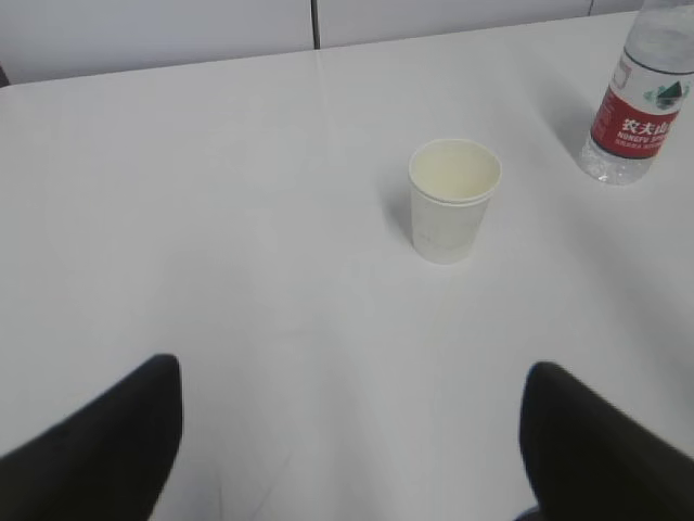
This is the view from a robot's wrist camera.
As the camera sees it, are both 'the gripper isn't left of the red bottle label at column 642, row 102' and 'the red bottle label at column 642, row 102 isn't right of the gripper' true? no
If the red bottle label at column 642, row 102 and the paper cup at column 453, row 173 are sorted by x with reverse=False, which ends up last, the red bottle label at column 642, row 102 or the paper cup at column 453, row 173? the red bottle label
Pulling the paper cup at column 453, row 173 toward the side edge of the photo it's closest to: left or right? right
